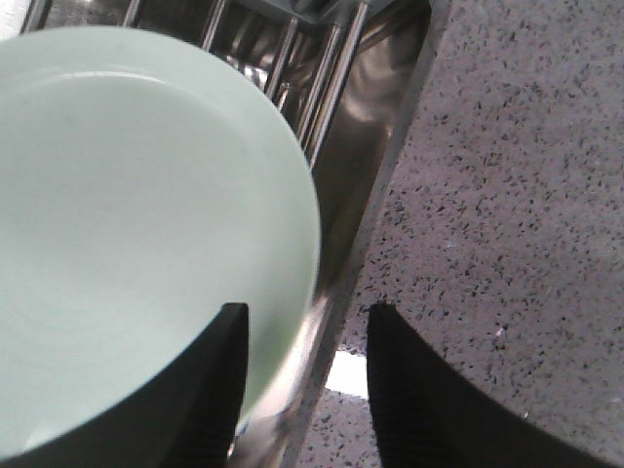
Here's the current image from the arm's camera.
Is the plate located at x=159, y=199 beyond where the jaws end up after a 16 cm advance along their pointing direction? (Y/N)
N.
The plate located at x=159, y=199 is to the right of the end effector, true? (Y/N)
N.
